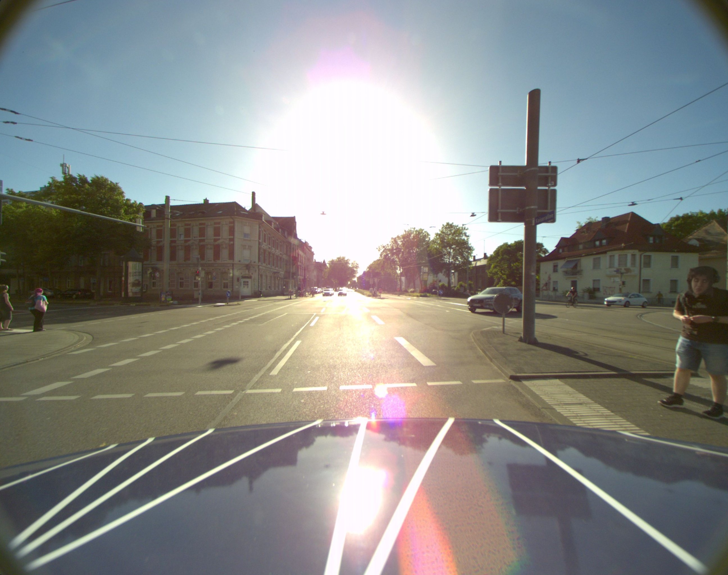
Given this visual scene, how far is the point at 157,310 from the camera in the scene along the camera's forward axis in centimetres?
1878

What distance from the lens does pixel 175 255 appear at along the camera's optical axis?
122 ft

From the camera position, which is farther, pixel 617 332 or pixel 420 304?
pixel 420 304

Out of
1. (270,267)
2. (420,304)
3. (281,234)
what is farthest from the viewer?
(281,234)

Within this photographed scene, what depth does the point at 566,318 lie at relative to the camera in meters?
13.6

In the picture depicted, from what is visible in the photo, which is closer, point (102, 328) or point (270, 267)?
point (102, 328)

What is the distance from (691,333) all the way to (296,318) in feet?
42.6

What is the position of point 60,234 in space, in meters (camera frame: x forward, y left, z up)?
(23.31, 27.80, 5.10)

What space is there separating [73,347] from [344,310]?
501 inches

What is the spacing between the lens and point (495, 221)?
674 centimetres

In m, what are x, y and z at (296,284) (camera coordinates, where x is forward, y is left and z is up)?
(49.22, 13.34, 1.12)

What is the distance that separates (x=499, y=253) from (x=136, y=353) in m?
60.4

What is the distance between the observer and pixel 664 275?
35122 millimetres

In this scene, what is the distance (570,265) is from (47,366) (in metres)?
54.0

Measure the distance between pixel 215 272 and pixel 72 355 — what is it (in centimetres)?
2985

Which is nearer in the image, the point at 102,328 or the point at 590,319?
the point at 102,328

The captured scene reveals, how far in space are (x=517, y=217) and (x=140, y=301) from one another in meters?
32.1

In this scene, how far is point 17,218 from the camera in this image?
25.0 metres

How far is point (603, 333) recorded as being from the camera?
909 centimetres

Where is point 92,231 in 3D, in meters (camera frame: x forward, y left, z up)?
(23.71, 25.33, 5.46)

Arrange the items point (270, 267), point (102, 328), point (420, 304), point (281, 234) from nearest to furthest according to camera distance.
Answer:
point (102, 328)
point (420, 304)
point (270, 267)
point (281, 234)

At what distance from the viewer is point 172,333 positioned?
373 inches

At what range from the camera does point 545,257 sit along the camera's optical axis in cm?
4748
